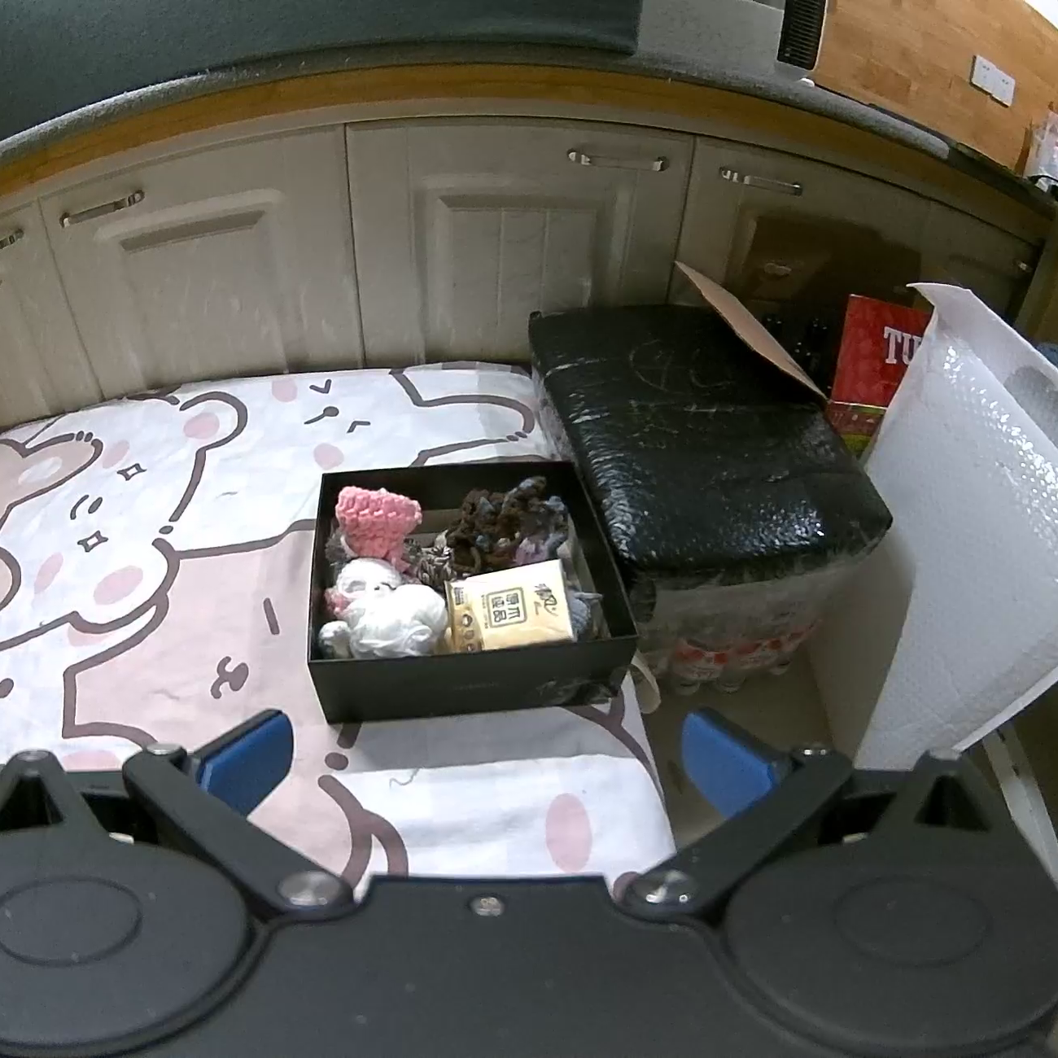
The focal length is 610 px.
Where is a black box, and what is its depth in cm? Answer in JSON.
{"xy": [465, 652], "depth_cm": 34.2}
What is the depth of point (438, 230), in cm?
55.7
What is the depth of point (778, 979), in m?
0.040
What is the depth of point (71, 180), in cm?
41.2
